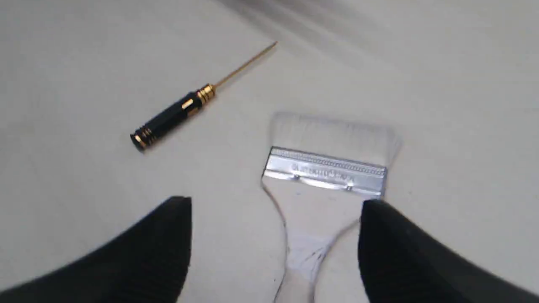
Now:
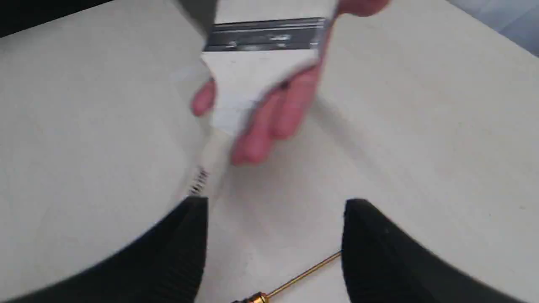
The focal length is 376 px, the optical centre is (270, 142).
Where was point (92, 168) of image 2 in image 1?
[59, 45]
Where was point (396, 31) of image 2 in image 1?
out of view
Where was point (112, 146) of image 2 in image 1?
[71, 27]
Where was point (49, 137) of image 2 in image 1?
[18, 33]
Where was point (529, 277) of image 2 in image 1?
[411, 33]
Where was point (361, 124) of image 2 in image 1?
out of view
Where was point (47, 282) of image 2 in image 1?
[44, 120]
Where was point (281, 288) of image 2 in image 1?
[225, 81]
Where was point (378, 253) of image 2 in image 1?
on the gripper
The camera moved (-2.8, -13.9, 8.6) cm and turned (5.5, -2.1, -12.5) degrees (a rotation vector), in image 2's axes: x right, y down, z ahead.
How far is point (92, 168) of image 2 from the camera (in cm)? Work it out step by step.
Match in image 1: (59, 45)
Lens distortion: small
Without the rotation = (59, 45) rotated by (-5.5, 2.1, 12.5) degrees = (102, 44)
Parallax in y = 44 - 168 = -124 px
Pixels from centre = 44 - 142 = -98 px
Depth = (focal length * move down - pixels from centre * move ahead) / parallax = (376 * (-13.9) - (-98) * 8.6) / (-124) = (-5226.4 - (-842.8)) / (-124) = -4383.6 / (-124) = 35.4 cm
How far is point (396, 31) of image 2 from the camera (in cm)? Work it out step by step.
Match in image 1: out of view, so can't triangulate
Depth by eye ~ 47.1 cm
